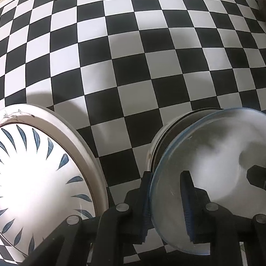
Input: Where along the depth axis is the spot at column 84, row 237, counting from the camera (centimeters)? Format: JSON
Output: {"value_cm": 6.8}
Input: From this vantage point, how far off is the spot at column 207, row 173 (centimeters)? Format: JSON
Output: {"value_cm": 14.4}
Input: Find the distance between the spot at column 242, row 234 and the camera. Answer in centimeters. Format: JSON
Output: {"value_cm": 5.3}
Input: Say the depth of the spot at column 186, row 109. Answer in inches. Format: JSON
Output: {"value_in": 8.0}
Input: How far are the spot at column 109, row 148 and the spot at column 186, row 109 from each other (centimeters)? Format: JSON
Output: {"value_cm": 10.9}
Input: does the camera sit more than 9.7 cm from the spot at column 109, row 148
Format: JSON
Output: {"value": true}
